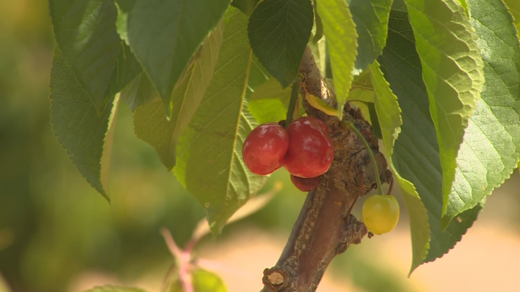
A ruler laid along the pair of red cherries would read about 1.3 inches.
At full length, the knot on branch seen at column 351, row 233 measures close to 0.6 inches.
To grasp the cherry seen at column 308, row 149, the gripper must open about 0.9 inches.
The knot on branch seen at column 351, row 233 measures 0.3 inches across.
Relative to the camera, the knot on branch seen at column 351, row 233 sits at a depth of 12.4 inches.
